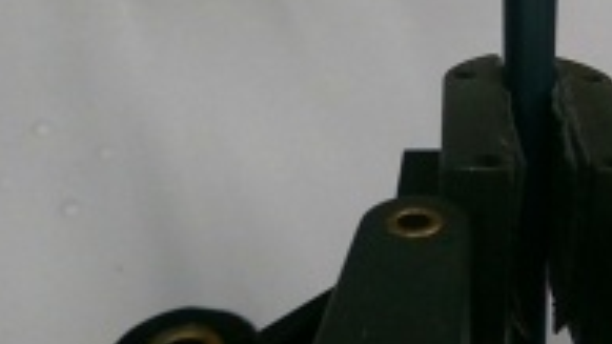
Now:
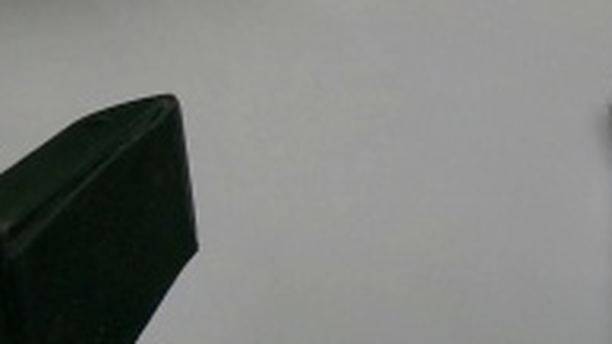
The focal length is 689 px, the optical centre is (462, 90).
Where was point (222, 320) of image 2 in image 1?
hidden
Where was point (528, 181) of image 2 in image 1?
out of view
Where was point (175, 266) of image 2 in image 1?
on the gripper
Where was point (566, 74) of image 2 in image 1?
out of view
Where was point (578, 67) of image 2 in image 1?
out of view
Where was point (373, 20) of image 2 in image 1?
out of view
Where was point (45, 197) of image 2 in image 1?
on the gripper
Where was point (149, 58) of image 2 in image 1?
out of view
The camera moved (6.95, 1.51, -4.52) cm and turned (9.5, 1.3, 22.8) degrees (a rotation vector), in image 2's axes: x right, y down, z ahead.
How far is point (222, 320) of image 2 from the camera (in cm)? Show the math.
Same point in image 1: hidden, so can't triangulate
Depth by eye ≈ 17.8 cm
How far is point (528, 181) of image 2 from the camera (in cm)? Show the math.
Same point in image 1: out of view, so can't triangulate
Depth by eye ≈ 21.9 cm
